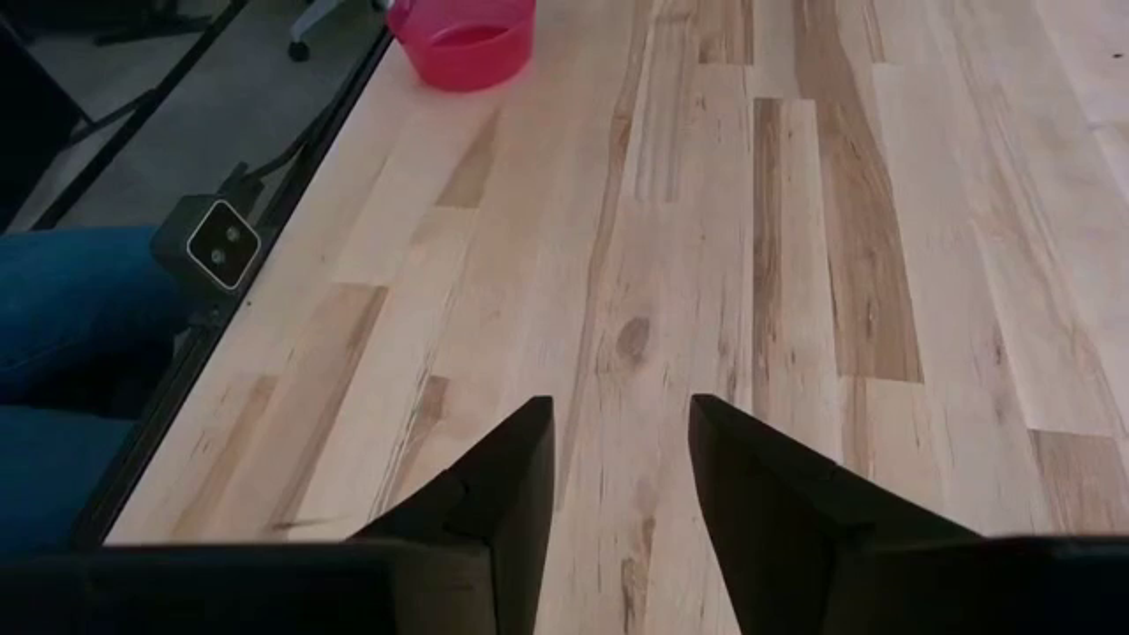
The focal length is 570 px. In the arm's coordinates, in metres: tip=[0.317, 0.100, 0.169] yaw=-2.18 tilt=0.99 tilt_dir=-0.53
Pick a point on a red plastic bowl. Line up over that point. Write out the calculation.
Red plastic bowl: at (461, 59)
Where the gripper would land: (646, 598)
Gap right in the picture ~ -0.118 m
Gap up in the picture ~ 0.374 m
Picture right, in the arm's axes = (cos(yaw), sin(yaw)) = (cos(-2.18), sin(-2.18)) = (-0.572, -0.820)
Picture up, in the arm's axes = (-sin(yaw), cos(yaw)) = (0.820, -0.572)
Move = gap right * picture right + gap up * picture up = -0.118 * (-0.572, -0.820) + 0.374 * (0.820, -0.572) = (0.374, -0.117) m
New position = tip + move = (0.317, 0.100) + (0.374, -0.117) = (0.691, -0.017) m
Distance to move = sqrt(0.374**2 + (-0.117)**2) = 0.392 m
Lined up already (within 0.02 m)? 0.392 >= 0.02, so no
